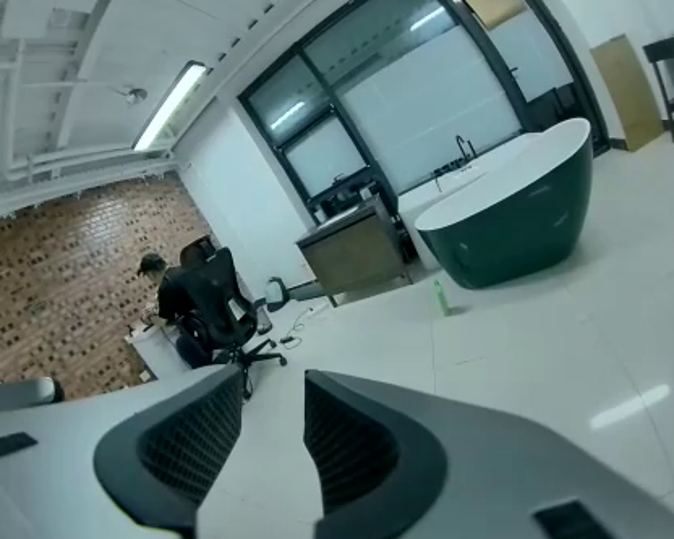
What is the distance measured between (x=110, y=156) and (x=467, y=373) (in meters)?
3.329

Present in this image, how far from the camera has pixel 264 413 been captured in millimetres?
1374

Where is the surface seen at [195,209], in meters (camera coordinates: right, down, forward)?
(-1.929, -0.827, 2.923)

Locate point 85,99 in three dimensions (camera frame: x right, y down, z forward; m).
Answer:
(-1.962, -1.401, 1.024)

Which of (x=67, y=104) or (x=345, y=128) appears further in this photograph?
(x=345, y=128)

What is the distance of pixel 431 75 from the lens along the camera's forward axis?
6.569 feet

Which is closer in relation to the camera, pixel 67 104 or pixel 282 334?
pixel 67 104

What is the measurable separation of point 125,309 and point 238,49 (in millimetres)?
2937

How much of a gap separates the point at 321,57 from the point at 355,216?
187.2 cm

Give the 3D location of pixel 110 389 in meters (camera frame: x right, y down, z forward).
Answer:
(-1.878, 1.130, 1.454)

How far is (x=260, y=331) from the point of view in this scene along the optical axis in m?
2.524

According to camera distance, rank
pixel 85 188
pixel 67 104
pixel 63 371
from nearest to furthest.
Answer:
1. pixel 67 104
2. pixel 63 371
3. pixel 85 188

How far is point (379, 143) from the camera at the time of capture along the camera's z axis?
7.955 feet

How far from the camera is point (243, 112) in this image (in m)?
2.384

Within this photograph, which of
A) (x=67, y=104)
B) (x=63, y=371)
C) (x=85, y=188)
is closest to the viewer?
(x=67, y=104)

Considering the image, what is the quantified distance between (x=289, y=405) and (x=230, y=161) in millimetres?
2609

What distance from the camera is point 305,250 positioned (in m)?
2.135

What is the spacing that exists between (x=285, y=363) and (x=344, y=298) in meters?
0.869

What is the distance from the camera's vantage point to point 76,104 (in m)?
0.905

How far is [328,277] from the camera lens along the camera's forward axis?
2.210m

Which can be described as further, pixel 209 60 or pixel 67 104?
pixel 209 60

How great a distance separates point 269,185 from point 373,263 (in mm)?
1464

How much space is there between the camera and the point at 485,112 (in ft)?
6.738
